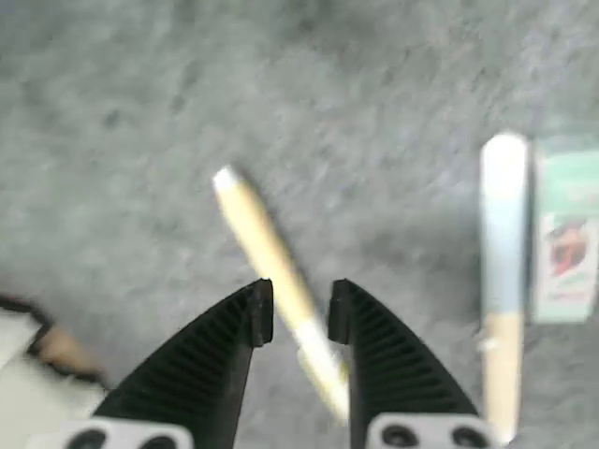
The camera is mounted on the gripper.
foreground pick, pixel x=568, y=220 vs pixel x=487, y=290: pixel x=568, y=220
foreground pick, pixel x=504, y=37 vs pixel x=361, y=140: pixel x=504, y=37
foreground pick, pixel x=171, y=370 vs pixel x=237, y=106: pixel x=171, y=370
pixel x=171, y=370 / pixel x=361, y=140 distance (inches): 3.3
